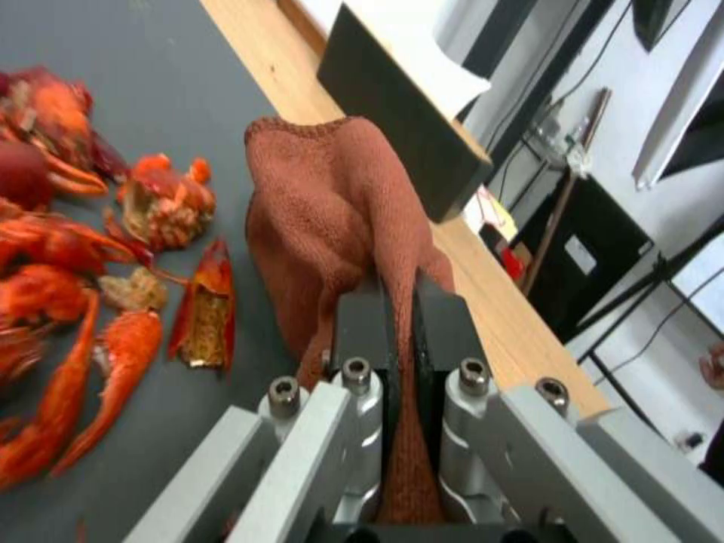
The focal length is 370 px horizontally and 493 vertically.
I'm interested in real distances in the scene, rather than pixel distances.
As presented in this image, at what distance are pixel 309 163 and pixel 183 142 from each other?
0.469 feet

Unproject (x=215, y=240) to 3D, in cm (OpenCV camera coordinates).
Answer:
(-8.7, -1.7, 21.6)

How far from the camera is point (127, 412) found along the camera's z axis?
144 millimetres

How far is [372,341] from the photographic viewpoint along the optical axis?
4.01 inches

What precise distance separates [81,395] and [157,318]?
0.125 ft

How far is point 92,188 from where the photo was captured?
182 millimetres

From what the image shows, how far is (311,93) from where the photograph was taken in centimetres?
46.1

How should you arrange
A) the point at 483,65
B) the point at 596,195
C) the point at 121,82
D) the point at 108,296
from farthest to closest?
the point at 596,195 → the point at 483,65 → the point at 121,82 → the point at 108,296

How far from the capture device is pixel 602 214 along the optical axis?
79.79 inches

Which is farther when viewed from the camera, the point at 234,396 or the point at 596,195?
the point at 596,195

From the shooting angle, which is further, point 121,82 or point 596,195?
point 596,195

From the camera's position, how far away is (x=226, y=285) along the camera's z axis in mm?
193

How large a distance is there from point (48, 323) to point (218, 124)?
0.195 meters

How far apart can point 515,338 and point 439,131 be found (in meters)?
0.194

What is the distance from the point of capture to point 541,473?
2.63 inches

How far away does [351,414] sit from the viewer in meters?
0.081

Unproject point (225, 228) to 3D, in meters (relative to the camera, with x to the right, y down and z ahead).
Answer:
(-0.088, -0.024, 0.235)

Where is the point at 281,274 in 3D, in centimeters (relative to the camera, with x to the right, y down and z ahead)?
(-3.8, -0.1, 17.2)

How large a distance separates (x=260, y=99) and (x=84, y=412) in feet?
0.940

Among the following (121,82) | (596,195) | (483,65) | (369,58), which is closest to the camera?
(121,82)

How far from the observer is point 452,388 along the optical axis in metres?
0.088

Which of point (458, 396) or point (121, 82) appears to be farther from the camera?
point (121, 82)

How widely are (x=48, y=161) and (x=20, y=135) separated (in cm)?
1.6
